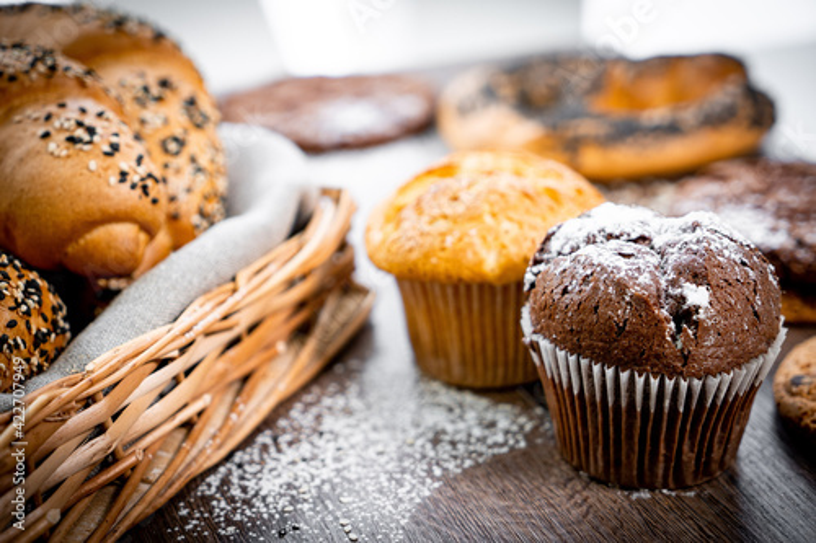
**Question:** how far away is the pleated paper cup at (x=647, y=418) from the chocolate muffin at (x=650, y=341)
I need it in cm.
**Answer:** approx 2.3 centimeters

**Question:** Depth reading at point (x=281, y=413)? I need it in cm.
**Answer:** Depth: 27.9 centimeters.

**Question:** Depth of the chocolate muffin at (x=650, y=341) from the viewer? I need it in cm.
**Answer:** Depth: 21.6 centimeters.

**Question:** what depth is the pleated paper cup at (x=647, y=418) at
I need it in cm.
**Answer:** Maybe 22.7 centimeters.

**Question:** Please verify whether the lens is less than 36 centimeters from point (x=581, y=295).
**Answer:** Yep.

